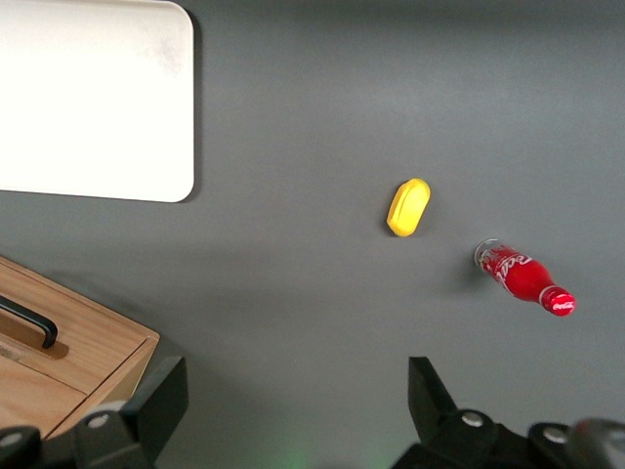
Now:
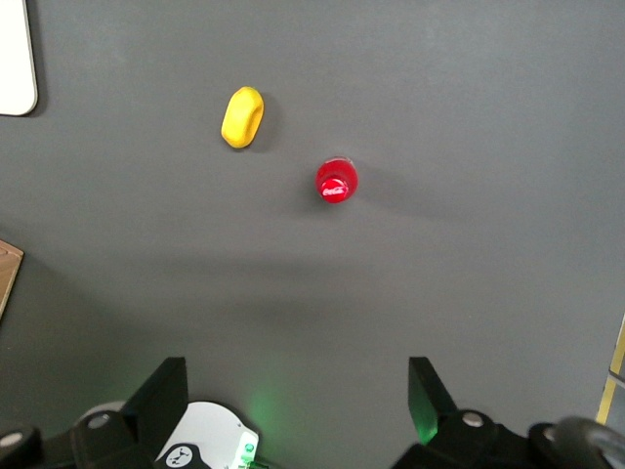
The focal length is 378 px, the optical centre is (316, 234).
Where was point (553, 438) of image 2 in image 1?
on the gripper
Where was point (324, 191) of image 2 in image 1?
[557, 307]
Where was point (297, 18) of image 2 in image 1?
[465, 111]
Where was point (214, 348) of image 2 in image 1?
[351, 424]
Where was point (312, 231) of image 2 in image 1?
[462, 310]
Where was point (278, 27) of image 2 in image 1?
[446, 120]
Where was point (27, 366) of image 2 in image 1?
hidden
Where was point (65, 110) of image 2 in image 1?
[220, 196]
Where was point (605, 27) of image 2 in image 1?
out of view
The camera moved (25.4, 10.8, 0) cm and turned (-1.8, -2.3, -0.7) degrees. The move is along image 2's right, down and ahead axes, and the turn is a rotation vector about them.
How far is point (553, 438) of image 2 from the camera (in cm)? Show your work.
Same point in image 1: it moves with the camera, so can't triangulate
Depth by eye ≈ 9.1 cm
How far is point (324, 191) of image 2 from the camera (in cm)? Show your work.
Same point in image 1: (557, 307)
Lens distortion: small
Without the rotation = (557, 307) rotated by (1.8, 2.3, 0.7) degrees = (577, 300)
Parallax in x = 577 - 324 = 253 px
Pixels from centre = 577 - 316 = 261 px
Depth = (focal length * move right - pixels from centre * move ahead) / parallax = (378 * 25.4 - 261 * 0) / 253 = (9601.2 - 0) / 253 = 9601.2 / 253 = 37.9 cm
